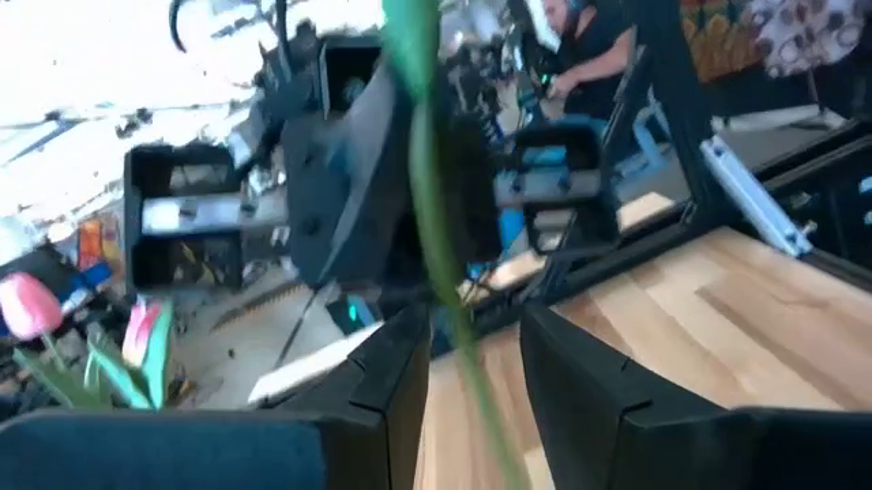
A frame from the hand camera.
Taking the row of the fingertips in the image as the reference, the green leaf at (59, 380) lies below it.
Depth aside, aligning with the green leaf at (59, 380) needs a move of 29 centimetres to the left and 14 centimetres down.
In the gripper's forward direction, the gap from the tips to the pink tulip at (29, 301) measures 20 centimetres.
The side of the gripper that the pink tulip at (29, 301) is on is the left.
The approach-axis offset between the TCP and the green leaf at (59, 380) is 17 centimetres.
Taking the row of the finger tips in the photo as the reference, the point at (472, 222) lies above it.
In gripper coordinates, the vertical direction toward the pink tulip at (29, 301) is down.
